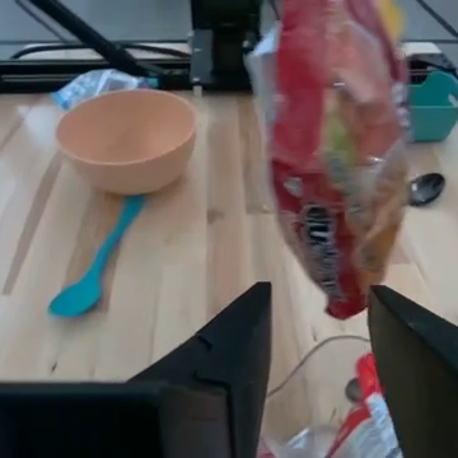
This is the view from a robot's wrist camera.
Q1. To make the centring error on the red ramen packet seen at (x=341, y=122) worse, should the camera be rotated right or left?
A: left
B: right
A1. A

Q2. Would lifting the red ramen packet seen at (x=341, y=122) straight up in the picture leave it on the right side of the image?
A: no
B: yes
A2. B

